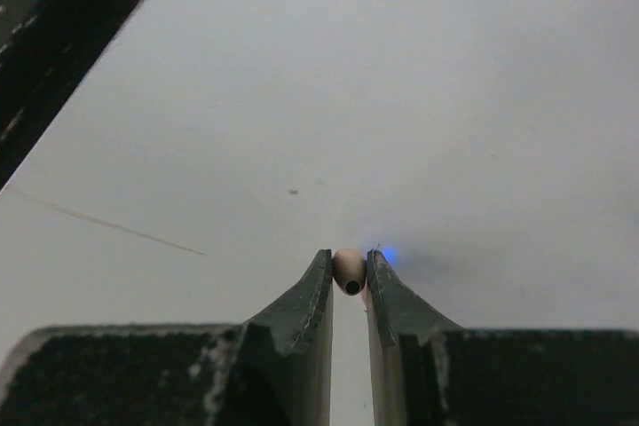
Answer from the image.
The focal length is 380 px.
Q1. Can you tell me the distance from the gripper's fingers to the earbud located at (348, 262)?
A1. About 0.6 centimeters.

